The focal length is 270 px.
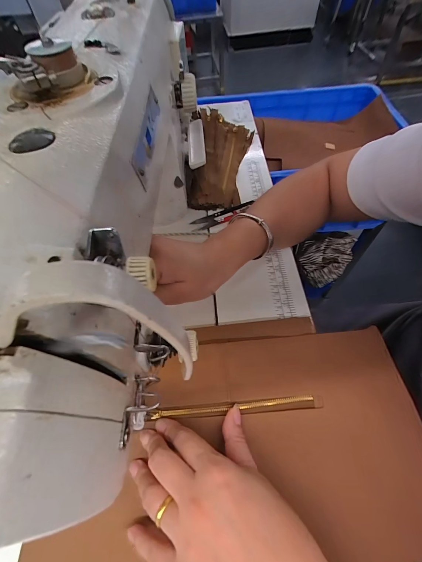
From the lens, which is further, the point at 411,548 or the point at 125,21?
the point at 125,21

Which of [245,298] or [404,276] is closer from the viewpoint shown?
[245,298]

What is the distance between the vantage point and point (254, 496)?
18.6 cm

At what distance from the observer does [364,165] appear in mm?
300

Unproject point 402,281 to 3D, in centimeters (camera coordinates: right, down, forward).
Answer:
(75.7, 0.1, 105.0)

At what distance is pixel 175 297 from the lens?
0.231 metres

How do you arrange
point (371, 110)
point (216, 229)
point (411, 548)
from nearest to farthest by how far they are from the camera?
point (411, 548), point (216, 229), point (371, 110)

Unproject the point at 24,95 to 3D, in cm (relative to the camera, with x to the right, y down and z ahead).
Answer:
(-10.5, -10.5, 15.0)

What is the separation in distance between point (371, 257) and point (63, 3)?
2090 millimetres

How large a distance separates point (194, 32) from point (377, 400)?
252.5 centimetres

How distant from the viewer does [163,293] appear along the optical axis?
8.88 inches

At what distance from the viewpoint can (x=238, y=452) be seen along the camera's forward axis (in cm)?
23.0

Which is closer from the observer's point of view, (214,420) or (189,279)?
(189,279)

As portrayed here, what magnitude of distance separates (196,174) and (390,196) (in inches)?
10.45

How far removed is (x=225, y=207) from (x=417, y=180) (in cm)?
23.3

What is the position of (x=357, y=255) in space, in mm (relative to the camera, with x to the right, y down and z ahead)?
(477, -84, 864)

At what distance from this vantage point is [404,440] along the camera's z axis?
252mm

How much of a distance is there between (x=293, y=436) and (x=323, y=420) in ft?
0.107

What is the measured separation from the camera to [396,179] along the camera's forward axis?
0.273 metres

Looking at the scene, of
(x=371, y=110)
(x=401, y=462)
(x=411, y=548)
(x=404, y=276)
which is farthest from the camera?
(x=404, y=276)

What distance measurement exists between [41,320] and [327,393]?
0.879ft

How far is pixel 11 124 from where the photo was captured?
141mm

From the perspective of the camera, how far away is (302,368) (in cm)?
27.9
